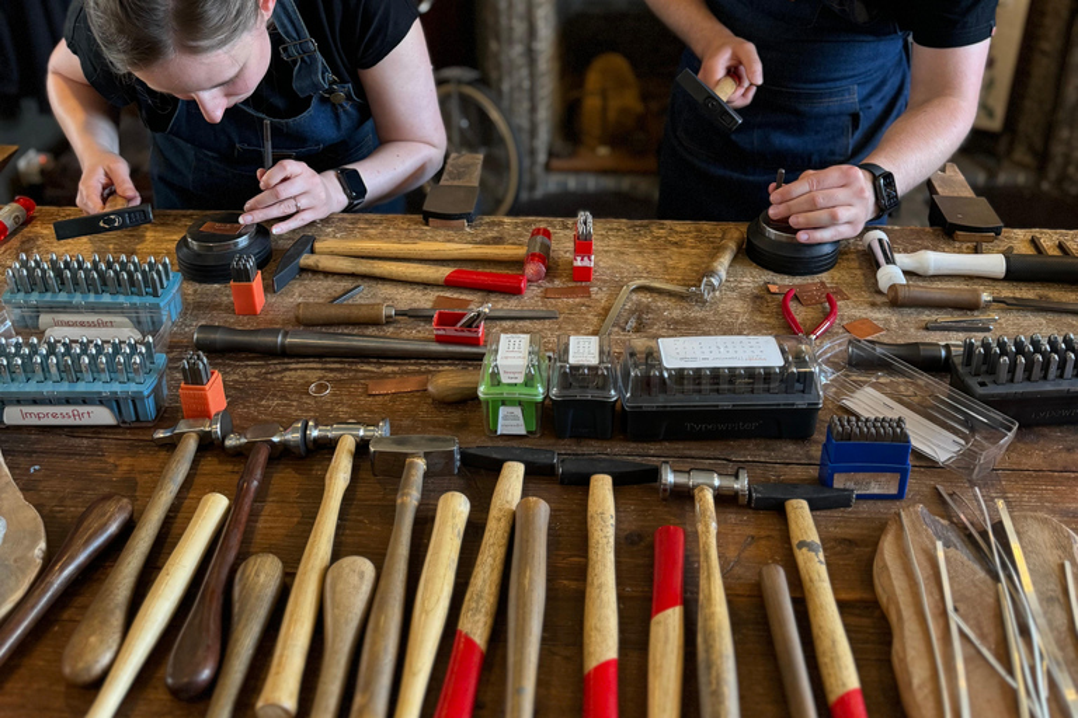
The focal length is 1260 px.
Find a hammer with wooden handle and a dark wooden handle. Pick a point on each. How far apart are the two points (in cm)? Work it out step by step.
Hammer with wooden handle: pixel (134, 554), depth ≈ 99.2 cm
Dark wooden handle: pixel (212, 595), depth ≈ 95.2 cm
Offset in the image plane ≈ 7.6 cm
Depth offset = 99.2 − 95.2 = 4.0 cm
Total distance = √(offset in the image plane² + depth offset²) = √(7.6² + 4.0²) = 8.6 cm
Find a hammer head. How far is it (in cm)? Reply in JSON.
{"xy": [411, 449], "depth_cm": 107.7}
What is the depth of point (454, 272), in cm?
136.5
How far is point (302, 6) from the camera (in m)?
1.49
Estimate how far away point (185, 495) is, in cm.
107.5
